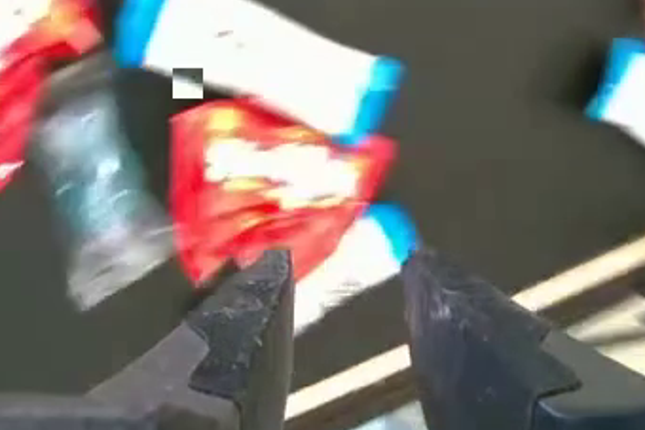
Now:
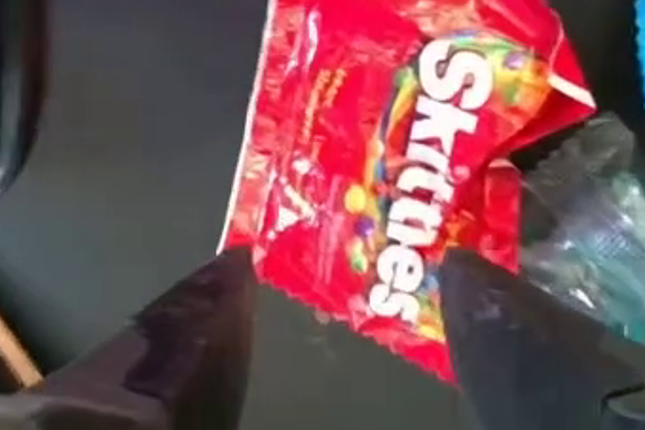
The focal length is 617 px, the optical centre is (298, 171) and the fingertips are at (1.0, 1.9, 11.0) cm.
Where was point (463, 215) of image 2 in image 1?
out of view
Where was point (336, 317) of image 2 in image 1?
out of view
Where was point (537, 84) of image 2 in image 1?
[71, 22]
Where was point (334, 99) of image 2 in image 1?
out of view
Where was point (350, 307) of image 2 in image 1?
out of view
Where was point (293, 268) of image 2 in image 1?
out of view
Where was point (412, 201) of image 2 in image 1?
out of view
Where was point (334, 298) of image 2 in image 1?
out of view
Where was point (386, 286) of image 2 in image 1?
out of view
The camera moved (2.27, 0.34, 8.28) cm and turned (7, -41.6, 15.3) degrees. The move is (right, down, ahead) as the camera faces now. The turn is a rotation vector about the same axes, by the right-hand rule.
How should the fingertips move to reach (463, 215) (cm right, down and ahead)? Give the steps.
Match in image 1: out of view, so can't triangulate
Estimated depth ≈ 12.6 cm
Right of the camera = (x - centre x) · depth / focal length = (463 - 298) · 12.6 / 617 = 3.4 cm
Down from the camera = (y - centre y) · depth / focal length = (215 - 171) · 12.6 / 617 = 0.9 cm
From the fingertips = (right, down, depth) - fingertips = (3.4, 0.9, 12.6) - (1.0, 1.9, 11.0) = (2.4, -1.0, 1.6) cm
Would the fingertips close on that exact spot? no
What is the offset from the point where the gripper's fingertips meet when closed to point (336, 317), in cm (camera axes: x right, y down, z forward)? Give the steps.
Match in image 1: out of view, so can't triangulate
Estimated depth ≈ 14.5 cm
Right of the camera = (x - centre x) · depth / focal length = (336 - 298) · 14.5 / 617 = 0.9 cm
Down from the camera = (y - centre y) · depth / focal length = (317 - 171) · 14.5 / 617 = 3.4 cm
From the fingertips = (right, down, depth) - fingertips = (0.9, 3.4, 14.5) - (1.0, 1.9, 11.0) = (-0.1, 1.5, 3.5) cm
Would the fingertips close on that exact spot? no
